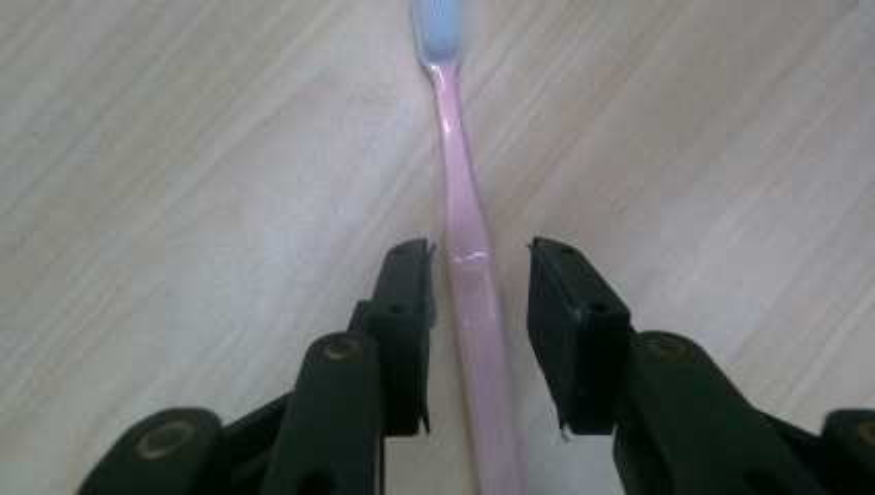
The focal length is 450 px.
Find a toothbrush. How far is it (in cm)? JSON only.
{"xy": [490, 417], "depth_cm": 13.3}
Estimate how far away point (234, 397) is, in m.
0.13
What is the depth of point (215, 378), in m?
0.13
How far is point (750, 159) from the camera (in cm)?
13.8
